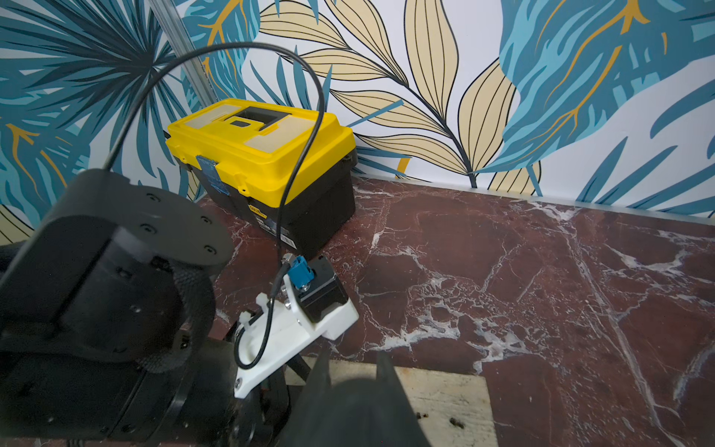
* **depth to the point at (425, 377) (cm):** 24.6
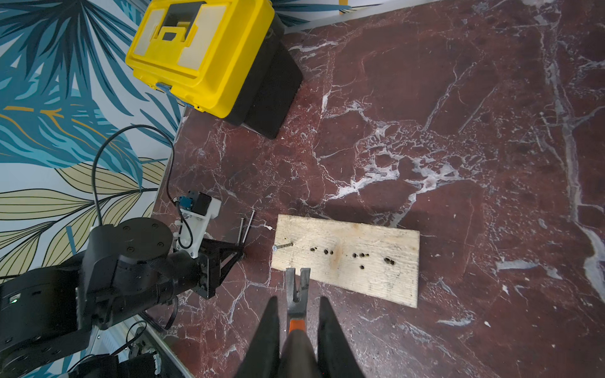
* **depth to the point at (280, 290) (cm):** 36.1
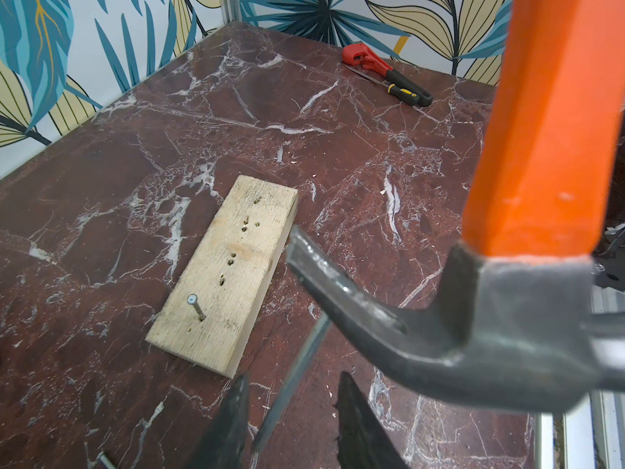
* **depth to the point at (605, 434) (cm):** 25.0
